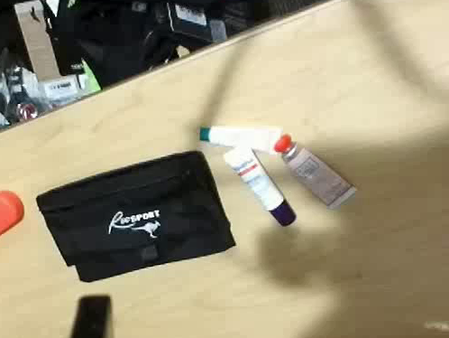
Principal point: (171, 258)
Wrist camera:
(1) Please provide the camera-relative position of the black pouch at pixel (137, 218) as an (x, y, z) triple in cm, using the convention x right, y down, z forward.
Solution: (-3.2, -3.7, 61.7)
